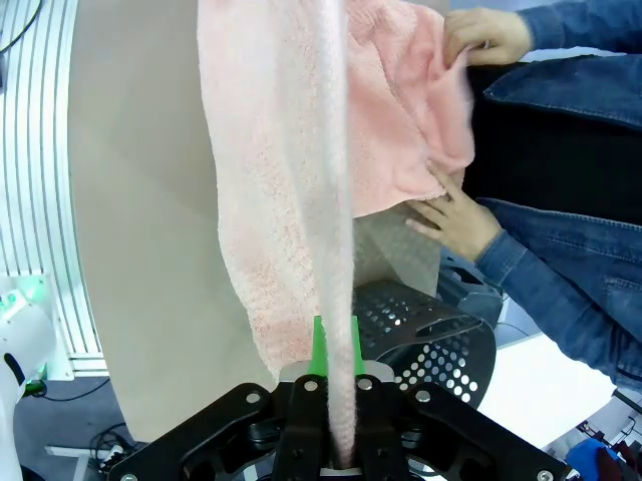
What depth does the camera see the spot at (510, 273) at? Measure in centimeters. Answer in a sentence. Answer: The camera sees the spot at (510, 273) at a depth of 47.8 centimeters.
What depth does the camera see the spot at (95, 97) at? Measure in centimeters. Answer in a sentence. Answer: The camera sees the spot at (95, 97) at a depth of 40.3 centimeters.
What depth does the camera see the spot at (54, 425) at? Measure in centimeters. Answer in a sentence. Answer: The camera sees the spot at (54, 425) at a depth of 136.5 centimeters.
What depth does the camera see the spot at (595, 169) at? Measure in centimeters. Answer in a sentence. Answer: The camera sees the spot at (595, 169) at a depth of 33.9 centimeters.
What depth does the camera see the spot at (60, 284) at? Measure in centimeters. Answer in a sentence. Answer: The camera sees the spot at (60, 284) at a depth of 57.7 centimeters.
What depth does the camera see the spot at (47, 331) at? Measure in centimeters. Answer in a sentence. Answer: The camera sees the spot at (47, 331) at a depth of 55.9 centimeters.
